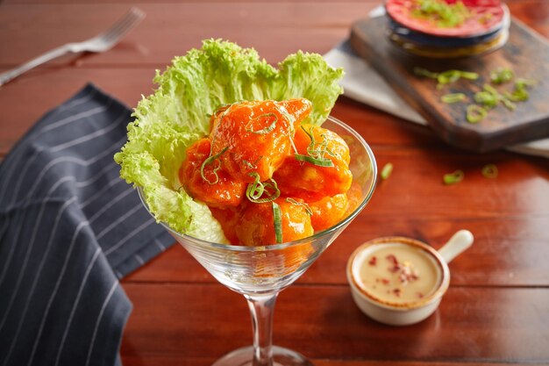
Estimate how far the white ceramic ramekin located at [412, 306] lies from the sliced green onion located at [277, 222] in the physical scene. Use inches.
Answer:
7 in.
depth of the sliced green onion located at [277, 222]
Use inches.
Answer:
20 in.
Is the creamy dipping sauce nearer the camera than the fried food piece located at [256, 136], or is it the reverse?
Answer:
The fried food piece.
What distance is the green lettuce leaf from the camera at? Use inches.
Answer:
23 in.
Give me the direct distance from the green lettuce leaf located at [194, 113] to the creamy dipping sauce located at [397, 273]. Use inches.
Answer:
8 in.
